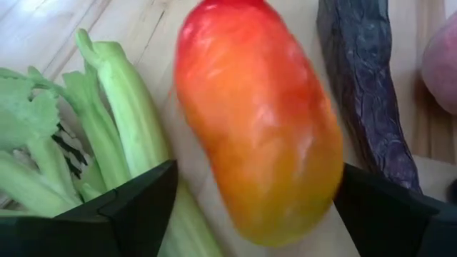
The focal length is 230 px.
Question: Someone named the side of the glossy red-orange pepper @ (254,101) that the dark aubergine @ (353,20) is on and got it right. Which side did they name, right or left?
Answer: right

Question: With a dark bar growing down from the image's top, would the dark aubergine @ (353,20) stay uncovered longer than the glossy red-orange pepper @ (254,101)?
Answer: no

Question: If the gripper pushed the dark aubergine @ (353,20) sideways away from itself, which way would the dark aubergine @ (353,20) slide, left or right, from the camera's view?
Answer: right

